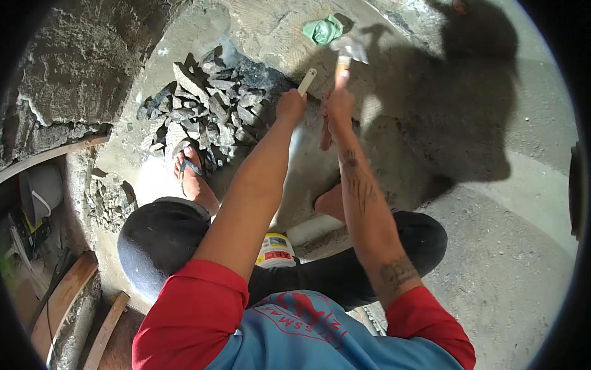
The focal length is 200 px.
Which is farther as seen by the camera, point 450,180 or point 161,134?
point 450,180

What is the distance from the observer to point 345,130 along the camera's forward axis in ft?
1.210

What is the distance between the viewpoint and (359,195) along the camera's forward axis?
338mm

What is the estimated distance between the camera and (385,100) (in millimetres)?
635

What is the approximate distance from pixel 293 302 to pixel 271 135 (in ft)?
0.989

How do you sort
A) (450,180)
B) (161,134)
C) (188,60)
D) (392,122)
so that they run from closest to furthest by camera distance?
1. (188,60)
2. (161,134)
3. (392,122)
4. (450,180)

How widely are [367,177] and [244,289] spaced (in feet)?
0.907

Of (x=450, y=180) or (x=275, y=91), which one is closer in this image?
(x=275, y=91)

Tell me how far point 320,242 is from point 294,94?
1.918 ft

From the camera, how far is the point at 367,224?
316mm

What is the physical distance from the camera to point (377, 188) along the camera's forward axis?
333 mm

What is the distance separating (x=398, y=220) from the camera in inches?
14.63

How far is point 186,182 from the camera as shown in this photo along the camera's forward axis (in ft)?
1.700

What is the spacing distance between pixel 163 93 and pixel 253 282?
61.4 cm

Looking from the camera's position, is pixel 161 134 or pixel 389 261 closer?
pixel 389 261

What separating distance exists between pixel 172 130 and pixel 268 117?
31.7 cm

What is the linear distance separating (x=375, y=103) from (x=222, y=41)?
57.6 centimetres

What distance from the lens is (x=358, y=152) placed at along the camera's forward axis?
0.361 m

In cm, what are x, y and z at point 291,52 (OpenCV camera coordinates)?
(-0.7, -42.6, 51.8)

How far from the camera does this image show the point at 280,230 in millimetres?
732

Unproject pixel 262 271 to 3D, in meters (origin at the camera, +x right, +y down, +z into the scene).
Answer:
(-0.078, 0.205, 0.423)

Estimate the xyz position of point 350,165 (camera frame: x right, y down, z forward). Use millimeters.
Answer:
(105, -37, 359)

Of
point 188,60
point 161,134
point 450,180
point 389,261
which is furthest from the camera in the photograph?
point 450,180
